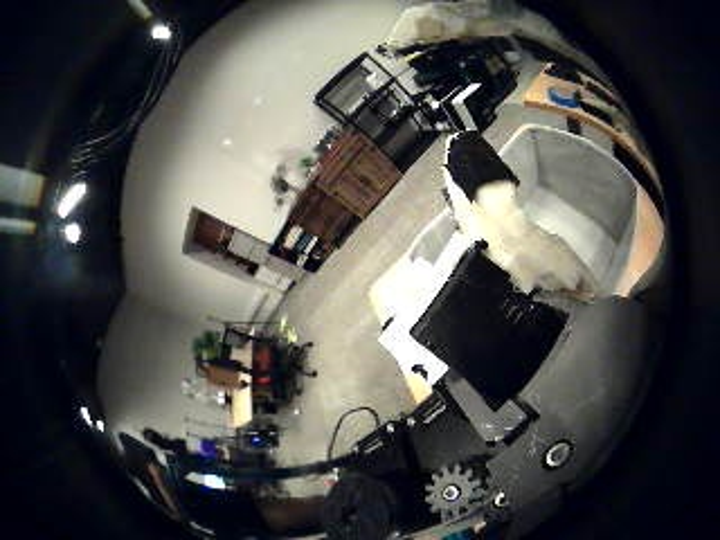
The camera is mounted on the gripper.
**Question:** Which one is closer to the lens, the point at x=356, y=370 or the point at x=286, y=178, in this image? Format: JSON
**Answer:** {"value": "point at x=356, y=370"}

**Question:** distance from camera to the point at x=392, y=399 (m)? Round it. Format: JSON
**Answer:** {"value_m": 1.0}

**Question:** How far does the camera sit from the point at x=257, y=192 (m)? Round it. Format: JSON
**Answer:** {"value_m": 1.9}

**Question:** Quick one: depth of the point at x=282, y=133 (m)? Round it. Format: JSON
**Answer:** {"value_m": 1.6}

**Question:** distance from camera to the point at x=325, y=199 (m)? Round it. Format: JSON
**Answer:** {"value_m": 2.1}

